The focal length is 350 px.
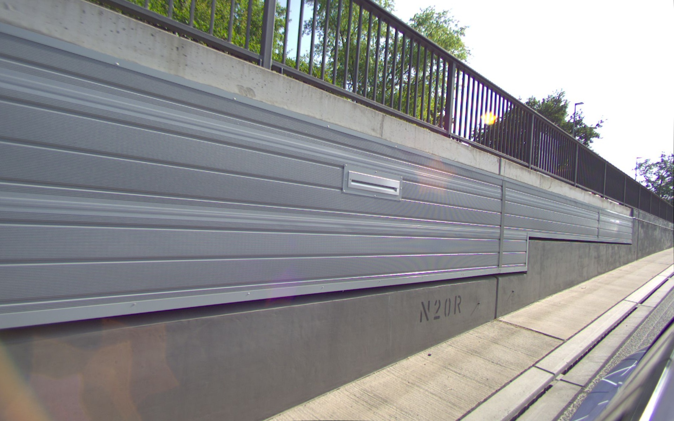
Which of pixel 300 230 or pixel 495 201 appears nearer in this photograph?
pixel 300 230

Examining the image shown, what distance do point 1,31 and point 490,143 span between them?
494 cm

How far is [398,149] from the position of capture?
3.21m

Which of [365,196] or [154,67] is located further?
[365,196]

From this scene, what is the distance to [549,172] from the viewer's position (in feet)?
20.9

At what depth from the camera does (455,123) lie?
408cm

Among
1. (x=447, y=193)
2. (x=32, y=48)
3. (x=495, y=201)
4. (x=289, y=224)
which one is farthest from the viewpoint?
(x=495, y=201)

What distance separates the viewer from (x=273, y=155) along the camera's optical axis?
93.5 inches

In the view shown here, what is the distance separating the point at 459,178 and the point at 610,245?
714 centimetres

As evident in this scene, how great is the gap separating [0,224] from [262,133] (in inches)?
54.2

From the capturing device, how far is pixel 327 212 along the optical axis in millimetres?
2662

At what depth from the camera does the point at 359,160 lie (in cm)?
292

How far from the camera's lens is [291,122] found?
244cm

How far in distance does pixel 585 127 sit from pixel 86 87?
158 ft

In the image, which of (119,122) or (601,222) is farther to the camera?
(601,222)

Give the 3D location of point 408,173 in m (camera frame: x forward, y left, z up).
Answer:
(3.30, -0.72, 0.30)

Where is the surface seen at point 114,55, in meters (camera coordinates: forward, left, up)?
(1.80, 1.12, 0.75)

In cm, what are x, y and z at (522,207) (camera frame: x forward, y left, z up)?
(501, -273, -2)

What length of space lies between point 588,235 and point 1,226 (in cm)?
883

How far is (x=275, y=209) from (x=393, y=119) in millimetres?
1496

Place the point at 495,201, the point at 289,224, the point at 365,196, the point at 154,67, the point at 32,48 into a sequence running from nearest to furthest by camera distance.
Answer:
the point at 32,48 → the point at 154,67 → the point at 289,224 → the point at 365,196 → the point at 495,201

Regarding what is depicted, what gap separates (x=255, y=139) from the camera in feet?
7.50

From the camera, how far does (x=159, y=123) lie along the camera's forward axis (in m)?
1.89
